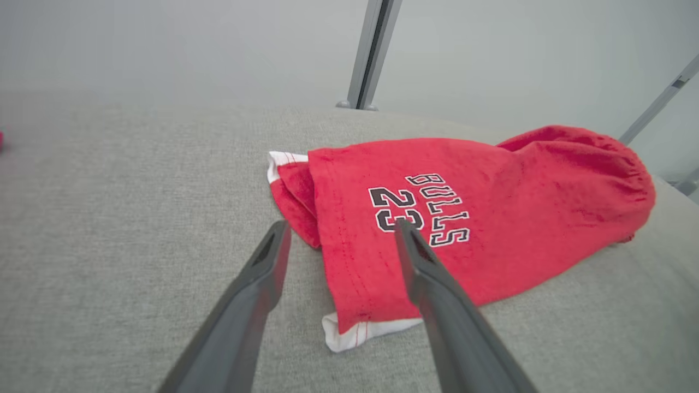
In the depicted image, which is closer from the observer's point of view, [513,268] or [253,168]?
[513,268]

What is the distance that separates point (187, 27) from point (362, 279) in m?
0.617

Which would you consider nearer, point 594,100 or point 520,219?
point 520,219

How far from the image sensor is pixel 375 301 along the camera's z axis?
5.34 inches

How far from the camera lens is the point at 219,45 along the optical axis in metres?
0.532

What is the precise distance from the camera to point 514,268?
18.2 cm

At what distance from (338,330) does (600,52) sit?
103.5cm

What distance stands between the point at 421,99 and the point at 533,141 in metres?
0.536

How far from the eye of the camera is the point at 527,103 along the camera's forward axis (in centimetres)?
79.1

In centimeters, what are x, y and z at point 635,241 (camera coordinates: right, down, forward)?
(30.3, 3.4, 26.9)

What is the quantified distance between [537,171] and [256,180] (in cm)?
23.5

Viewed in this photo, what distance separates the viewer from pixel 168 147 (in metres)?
0.220

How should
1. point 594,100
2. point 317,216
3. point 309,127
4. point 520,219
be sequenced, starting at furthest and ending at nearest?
point 594,100, point 309,127, point 520,219, point 317,216

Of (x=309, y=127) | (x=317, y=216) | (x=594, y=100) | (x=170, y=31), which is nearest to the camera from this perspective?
(x=317, y=216)

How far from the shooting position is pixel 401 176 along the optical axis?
0.666 feet

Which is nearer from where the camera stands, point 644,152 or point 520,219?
point 520,219

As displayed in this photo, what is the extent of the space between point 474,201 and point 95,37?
0.711 meters

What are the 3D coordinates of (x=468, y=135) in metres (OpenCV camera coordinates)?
(0.168, -0.104, 0.374)

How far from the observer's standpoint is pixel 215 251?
0.522ft

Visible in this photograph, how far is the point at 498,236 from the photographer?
18.6 cm

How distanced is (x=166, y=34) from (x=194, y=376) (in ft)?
2.186

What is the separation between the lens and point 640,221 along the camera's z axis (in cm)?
21.3

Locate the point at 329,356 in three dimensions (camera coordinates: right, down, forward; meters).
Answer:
(-0.010, 0.074, 0.134)
